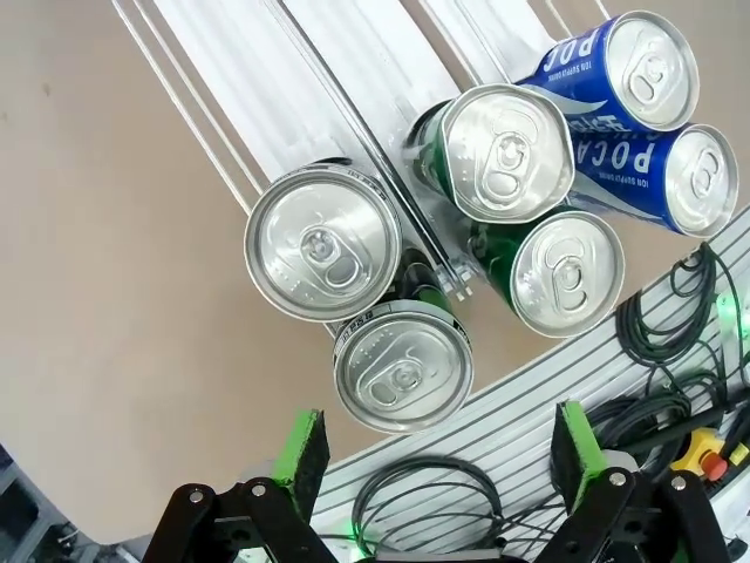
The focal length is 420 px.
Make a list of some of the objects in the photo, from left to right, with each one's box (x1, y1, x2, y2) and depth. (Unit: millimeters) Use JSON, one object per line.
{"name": "green soda can", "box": [333, 249, 473, 434], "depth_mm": 157}
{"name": "green soda can", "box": [403, 84, 574, 224], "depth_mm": 138}
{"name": "green soda can", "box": [469, 206, 625, 338], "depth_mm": 153}
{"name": "blue soda can", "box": [520, 11, 700, 133], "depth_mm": 128}
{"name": "blue soda can", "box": [568, 124, 738, 238], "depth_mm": 142}
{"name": "red emergency stop button", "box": [701, 452, 728, 482], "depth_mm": 453}

